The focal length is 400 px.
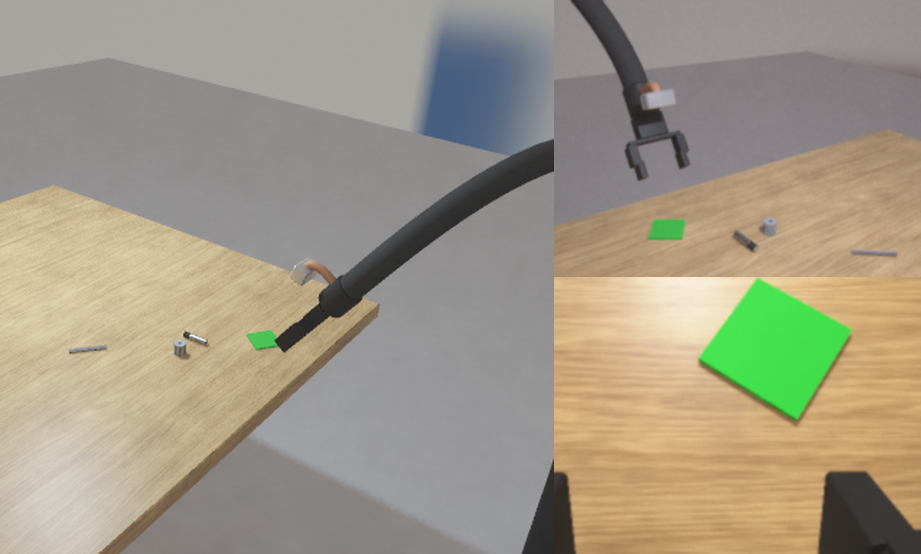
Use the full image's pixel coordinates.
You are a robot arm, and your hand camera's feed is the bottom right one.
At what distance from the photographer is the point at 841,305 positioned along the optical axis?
18.1 centimetres

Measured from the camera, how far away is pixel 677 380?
6.54 inches

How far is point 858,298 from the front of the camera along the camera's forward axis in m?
0.18

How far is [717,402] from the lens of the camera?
0.17 m

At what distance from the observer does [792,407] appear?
0.536 feet

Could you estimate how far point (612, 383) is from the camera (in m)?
0.16

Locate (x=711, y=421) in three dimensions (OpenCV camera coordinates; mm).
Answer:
(-11, 2, 163)

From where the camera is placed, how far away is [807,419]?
0.545 feet

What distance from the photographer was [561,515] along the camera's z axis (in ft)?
0.29
